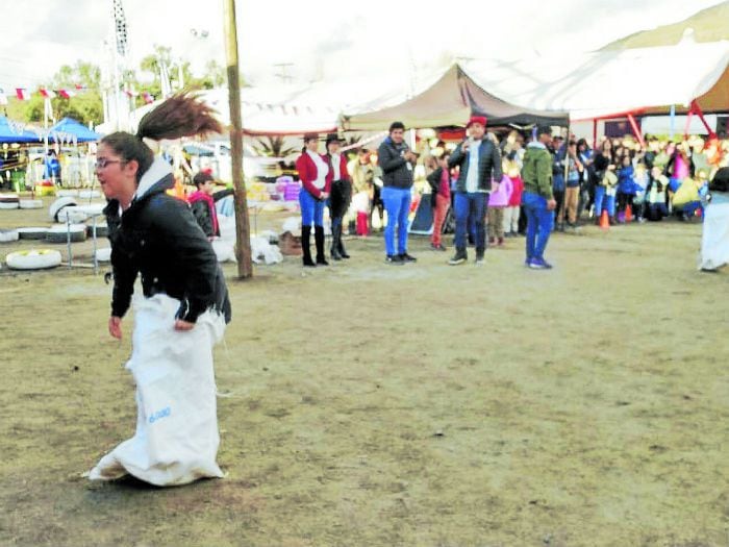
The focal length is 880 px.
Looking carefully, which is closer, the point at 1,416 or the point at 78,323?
the point at 1,416

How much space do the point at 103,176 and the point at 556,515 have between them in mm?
2349

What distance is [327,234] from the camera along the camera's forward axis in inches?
607

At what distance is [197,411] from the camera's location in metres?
3.85

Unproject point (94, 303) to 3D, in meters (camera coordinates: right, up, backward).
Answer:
(-2.67, -0.30, -8.71)

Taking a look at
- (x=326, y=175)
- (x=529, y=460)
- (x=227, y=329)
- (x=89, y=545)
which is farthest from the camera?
(x=326, y=175)

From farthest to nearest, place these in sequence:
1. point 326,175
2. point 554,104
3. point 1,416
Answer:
point 554,104, point 326,175, point 1,416

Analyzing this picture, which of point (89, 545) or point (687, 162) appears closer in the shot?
point (89, 545)

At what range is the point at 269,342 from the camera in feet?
22.6

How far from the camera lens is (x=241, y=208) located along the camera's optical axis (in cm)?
995

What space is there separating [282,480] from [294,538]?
615 millimetres

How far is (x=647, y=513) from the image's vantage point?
3582 millimetres

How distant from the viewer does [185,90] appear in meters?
4.00

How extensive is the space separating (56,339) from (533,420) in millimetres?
4054

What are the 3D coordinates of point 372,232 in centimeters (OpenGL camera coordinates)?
(14, 75, -1617)

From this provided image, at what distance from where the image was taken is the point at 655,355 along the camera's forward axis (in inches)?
249

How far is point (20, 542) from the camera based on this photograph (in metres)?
3.37

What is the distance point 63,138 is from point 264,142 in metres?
9.90

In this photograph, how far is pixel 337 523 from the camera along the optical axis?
352cm

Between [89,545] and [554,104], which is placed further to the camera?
[554,104]

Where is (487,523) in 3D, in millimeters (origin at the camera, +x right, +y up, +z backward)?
(492, -996, -3510)

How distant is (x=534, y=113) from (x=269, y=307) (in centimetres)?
893

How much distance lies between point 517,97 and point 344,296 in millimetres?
12832
